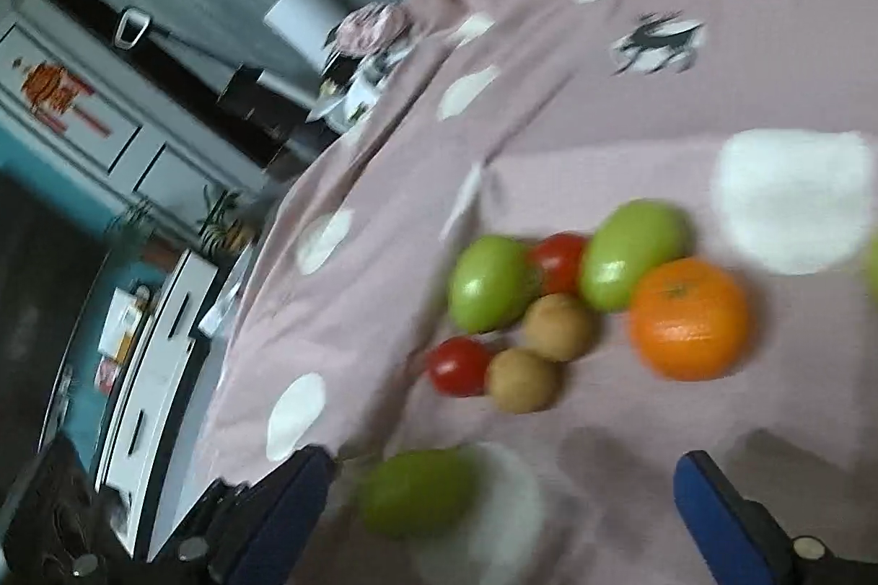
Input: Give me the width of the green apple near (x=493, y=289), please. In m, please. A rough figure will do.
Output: My estimate is 0.04 m.
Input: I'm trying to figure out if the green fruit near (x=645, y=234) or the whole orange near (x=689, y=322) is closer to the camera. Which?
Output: Going with the whole orange.
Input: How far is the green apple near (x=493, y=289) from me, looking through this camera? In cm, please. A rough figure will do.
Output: 19 cm or so.
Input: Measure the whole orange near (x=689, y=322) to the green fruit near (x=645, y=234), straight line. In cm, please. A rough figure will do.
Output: Just about 4 cm.
